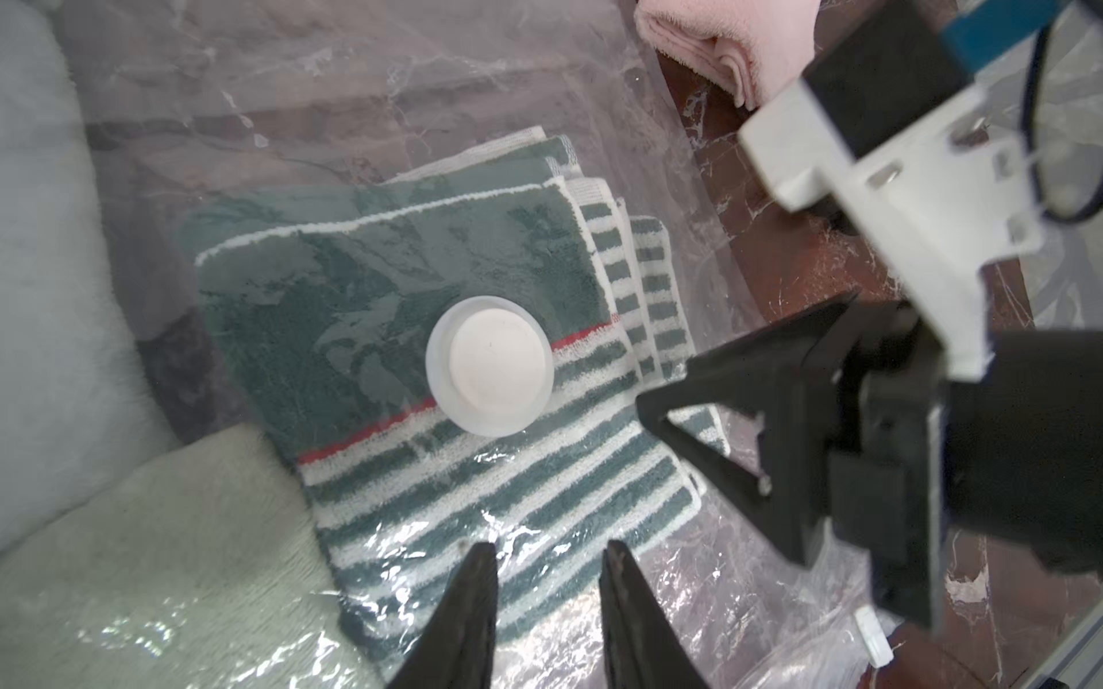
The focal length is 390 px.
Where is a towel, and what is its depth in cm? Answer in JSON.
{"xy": [331, 271], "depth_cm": 14.1}
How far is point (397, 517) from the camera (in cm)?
14.2
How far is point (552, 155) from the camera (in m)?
0.201
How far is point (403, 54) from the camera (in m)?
0.199
